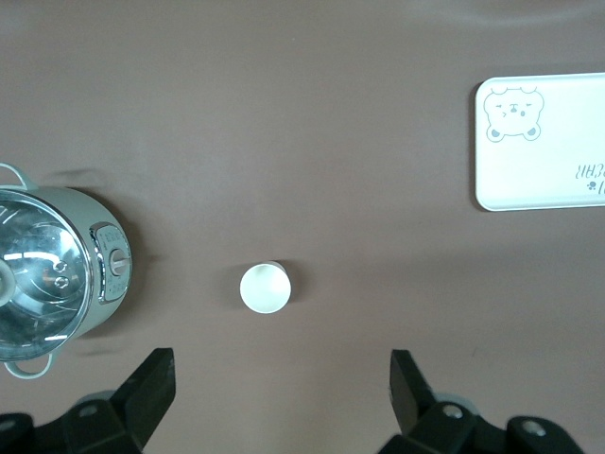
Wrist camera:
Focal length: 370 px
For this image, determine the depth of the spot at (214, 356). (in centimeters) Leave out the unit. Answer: 65.5
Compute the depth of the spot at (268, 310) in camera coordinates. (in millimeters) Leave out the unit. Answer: 557
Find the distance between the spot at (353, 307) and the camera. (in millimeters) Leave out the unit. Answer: 648
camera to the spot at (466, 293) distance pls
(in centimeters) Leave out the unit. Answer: 64.8
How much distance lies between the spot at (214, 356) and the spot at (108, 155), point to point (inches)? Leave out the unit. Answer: 15.5
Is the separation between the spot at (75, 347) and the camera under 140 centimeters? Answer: yes
